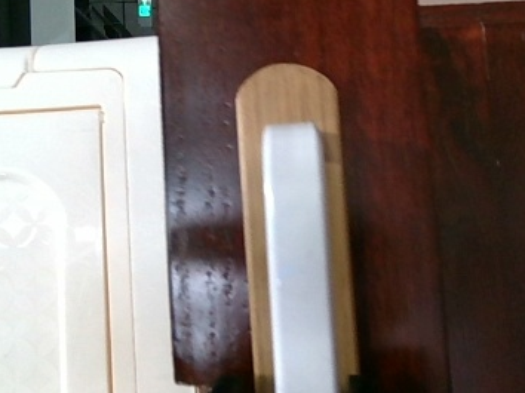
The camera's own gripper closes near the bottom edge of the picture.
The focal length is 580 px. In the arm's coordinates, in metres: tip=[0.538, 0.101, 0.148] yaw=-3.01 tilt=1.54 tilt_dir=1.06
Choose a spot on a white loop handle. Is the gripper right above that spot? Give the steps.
White loop handle: at (295, 260)
Where the gripper would land: (394, 369)
Error right in the picture ≈ -0.019 m
Error up in the picture ≈ 0.042 m
Picture right, in the arm's axes = (cos(yaw), sin(yaw)) = (cos(-3.01), sin(-3.01)) = (-0.991, -0.131)
Picture up, in the arm's axes = (-sin(yaw), cos(yaw)) = (0.131, -0.991)
Move = error right × picture right + error up × picture up = -0.019 × (-0.991, -0.131) + 0.042 × (0.131, -0.991) = (0.024, -0.039) m
Goal = tip + move = (0.538, 0.101) + (0.024, -0.039) = (0.562, 0.062) m
Distance to move = √(0.024² + (-0.039)²) = 0.046 m
Lined up (within 0.02 m)? 0.046 ≥ 0.02, so no
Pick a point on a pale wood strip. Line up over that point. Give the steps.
Pale wood strip: at (289, 91)
Where the gripper would land: (394, 369)
Error right in the picture ≈ -0.072 m
Error up in the picture ≈ 0.038 m
Picture right, in the arm's axes = (cos(yaw), sin(yaw)) = (cos(-3.01), sin(-3.01)) = (-0.991, -0.131)
Picture up, in the arm's axes = (-sin(yaw), cos(yaw)) = (0.131, -0.991)
Move = error right × picture right + error up × picture up = -0.072 × (-0.991, -0.131) + 0.038 × (0.131, -0.991) = (0.076, -0.028) m
Goal = tip + move = (0.538, 0.101) + (0.076, -0.028) = (0.614, 0.073) m
Distance to move = √(0.076² + (-0.028)²) = 0.081 m
Lined up before the move (within 0.02 m)? 0.081 ≥ 0.02, so no
